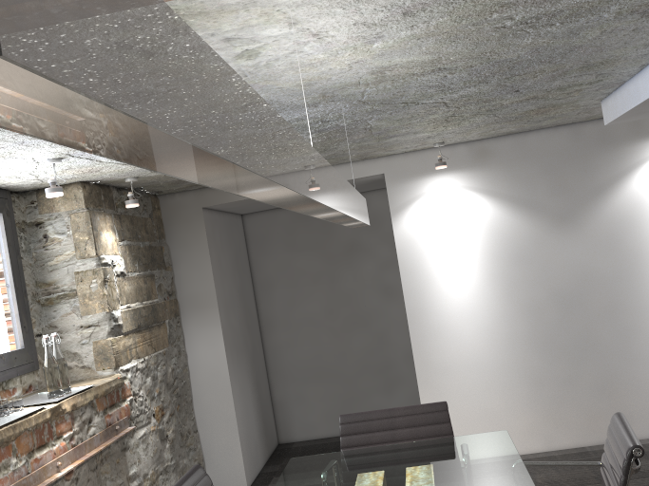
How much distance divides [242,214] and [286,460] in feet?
6.94

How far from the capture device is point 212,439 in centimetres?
590

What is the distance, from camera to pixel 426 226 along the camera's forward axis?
226 inches

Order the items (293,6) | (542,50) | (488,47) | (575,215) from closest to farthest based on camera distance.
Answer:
1. (293,6)
2. (488,47)
3. (542,50)
4. (575,215)

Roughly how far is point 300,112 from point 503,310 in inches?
105

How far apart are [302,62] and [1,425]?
72.2 inches

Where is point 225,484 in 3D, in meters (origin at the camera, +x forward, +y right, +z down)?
(5.89, -0.70, 1.71)

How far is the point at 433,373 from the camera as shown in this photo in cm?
574

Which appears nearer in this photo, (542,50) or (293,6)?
(293,6)

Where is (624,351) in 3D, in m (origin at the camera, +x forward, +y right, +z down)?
(5.60, 1.99, 0.72)

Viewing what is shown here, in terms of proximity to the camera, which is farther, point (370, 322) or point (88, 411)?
point (370, 322)

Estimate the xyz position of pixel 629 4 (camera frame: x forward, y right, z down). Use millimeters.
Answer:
(2654, 944, -739)

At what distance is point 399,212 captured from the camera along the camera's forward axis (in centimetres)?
576

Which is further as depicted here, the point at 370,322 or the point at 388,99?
the point at 370,322

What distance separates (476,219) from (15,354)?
3070 mm

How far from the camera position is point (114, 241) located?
4862 mm

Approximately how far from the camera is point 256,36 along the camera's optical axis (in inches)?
91.5

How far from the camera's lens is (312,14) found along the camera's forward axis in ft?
7.25

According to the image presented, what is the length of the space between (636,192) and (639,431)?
1.59 metres

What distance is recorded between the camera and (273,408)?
23.7 feet

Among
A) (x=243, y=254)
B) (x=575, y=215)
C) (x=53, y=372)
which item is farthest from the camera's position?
(x=243, y=254)

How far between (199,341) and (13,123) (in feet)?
18.0

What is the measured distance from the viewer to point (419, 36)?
2.63m
